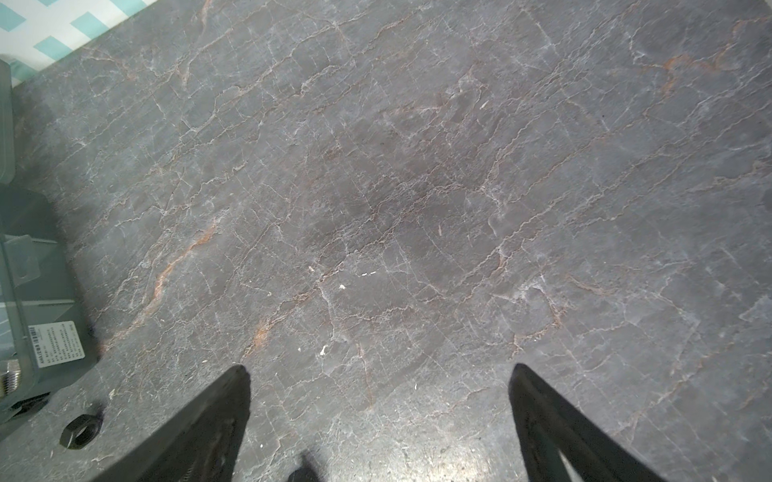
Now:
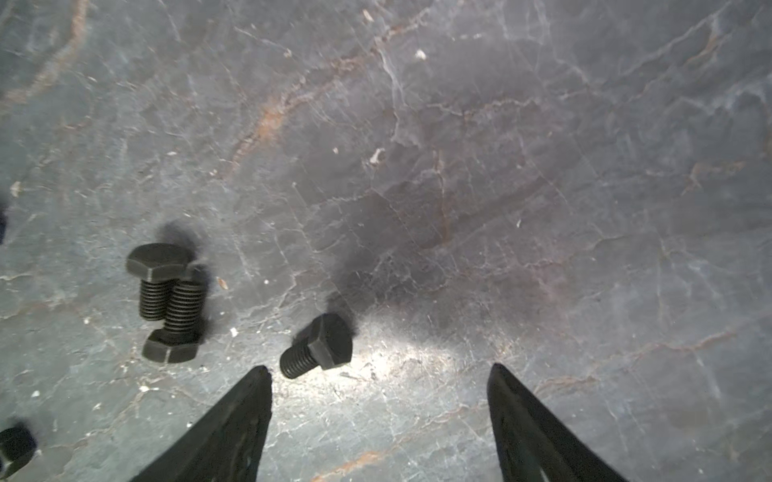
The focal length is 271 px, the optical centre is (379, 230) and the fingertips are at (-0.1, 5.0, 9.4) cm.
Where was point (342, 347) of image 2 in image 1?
out of view
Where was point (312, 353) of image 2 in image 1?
out of view
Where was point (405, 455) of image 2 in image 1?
out of view
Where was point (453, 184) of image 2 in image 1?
[371, 364]
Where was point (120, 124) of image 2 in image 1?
[176, 346]
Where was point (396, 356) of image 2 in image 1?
out of view
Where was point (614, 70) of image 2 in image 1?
[451, 283]
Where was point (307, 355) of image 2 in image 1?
out of view
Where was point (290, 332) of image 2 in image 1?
out of view
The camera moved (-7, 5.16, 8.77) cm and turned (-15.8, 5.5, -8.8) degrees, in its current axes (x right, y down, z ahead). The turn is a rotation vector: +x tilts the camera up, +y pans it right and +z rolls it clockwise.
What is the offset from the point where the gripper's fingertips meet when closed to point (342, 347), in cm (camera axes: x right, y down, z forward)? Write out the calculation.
In image 1: out of view, so can't triangulate
Estimated depth ≈ 12.4 cm
Right of the camera ≈ -1.7 cm
Down from the camera ≈ 5.0 cm
From the fingertips = (right, down, depth) − fingertips = (-1.7, 5.0, 12.4) − (-0.1, 5.0, 9.4) = (-1.6, 0.0, 3.0) cm
Between the fingers? no
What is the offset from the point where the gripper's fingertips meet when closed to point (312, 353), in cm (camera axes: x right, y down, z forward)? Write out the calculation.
In image 1: out of view, so can't triangulate
Estimated depth ≈ 11.6 cm
Right of the camera ≈ -2.9 cm
Down from the camera ≈ 4.9 cm
From the fingertips = (right, down, depth) − fingertips = (-2.9, 4.9, 11.6) − (-0.1, 5.0, 9.4) = (-2.8, -0.1, 2.2) cm
Between the fingers? no
